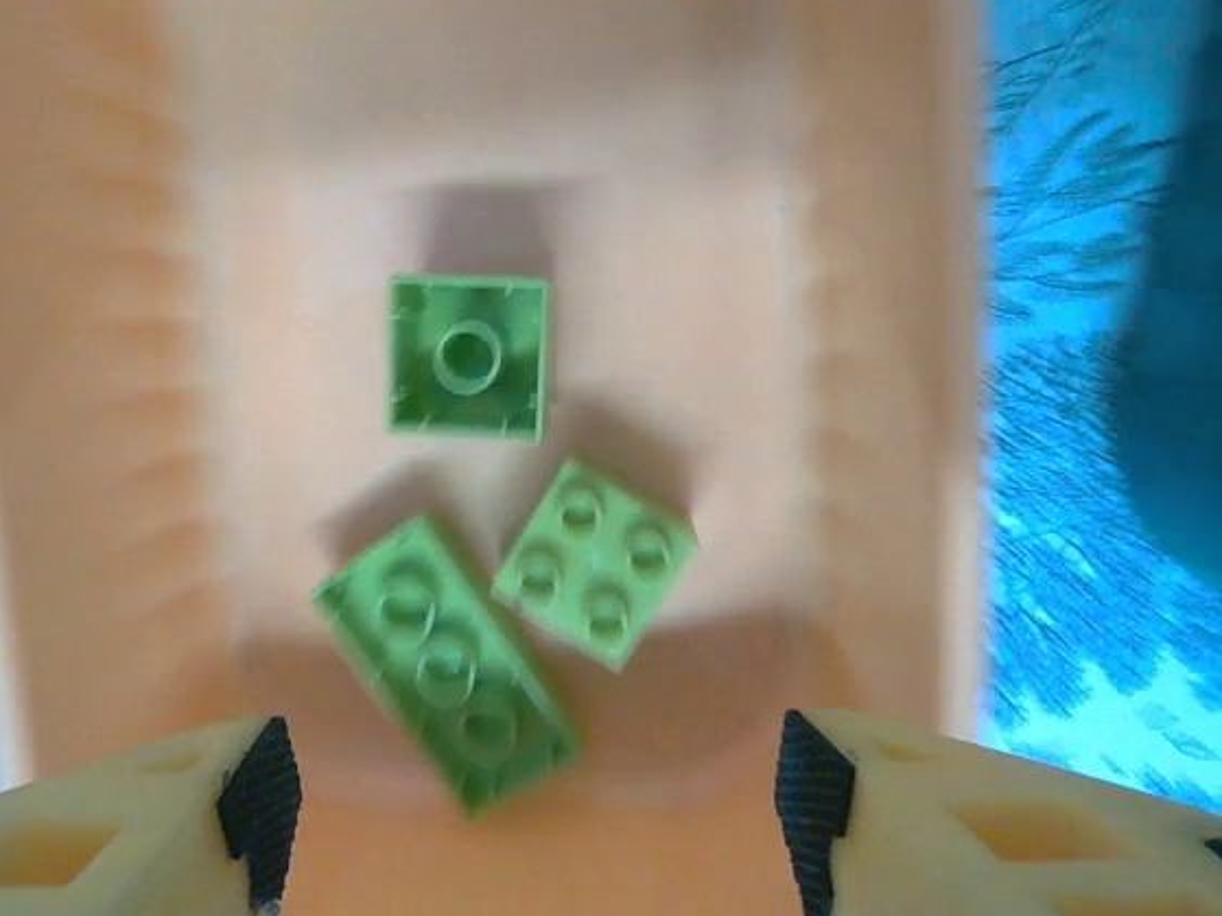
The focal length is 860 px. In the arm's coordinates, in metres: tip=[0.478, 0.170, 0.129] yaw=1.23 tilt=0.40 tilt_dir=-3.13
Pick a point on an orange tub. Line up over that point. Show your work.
Orange tub: pixel (64, 342)
Where the gripper would land: (591, 576)
Gap right in the picture ≈ -0.104 m
Gap up in the picture ≈ 0.050 m
Picture right, in the arm's axes = (cos(yaw), sin(yaw)) = (cos(1.23), sin(1.23)) = (0.334, 0.942)
Picture up, in the arm's axes = (-sin(yaw), cos(yaw)) = (-0.942, 0.334)
Move = gap right × picture right + gap up × picture up = -0.104 × (0.334, 0.942) + 0.050 × (-0.942, 0.334) = (-0.082, -0.081) m
Goal = tip + move = (0.478, 0.170) + (-0.082, -0.081) = (0.396, 0.089) m
Distance to move = √((-0.082)² + (-0.081)²) = 0.115 m
Lined up before moving (within 0.02 m)? 0.115 ≥ 0.02, so no
